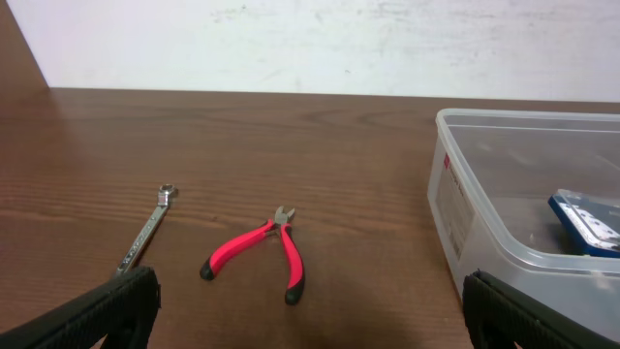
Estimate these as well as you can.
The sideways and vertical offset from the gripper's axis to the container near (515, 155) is 8 inches to the right and 2 inches down.
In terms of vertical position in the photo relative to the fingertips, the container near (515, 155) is further up.
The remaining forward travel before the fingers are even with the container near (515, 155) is 9 inches.
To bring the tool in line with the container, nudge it right.
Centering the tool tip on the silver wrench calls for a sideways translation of 6 inches to the left.
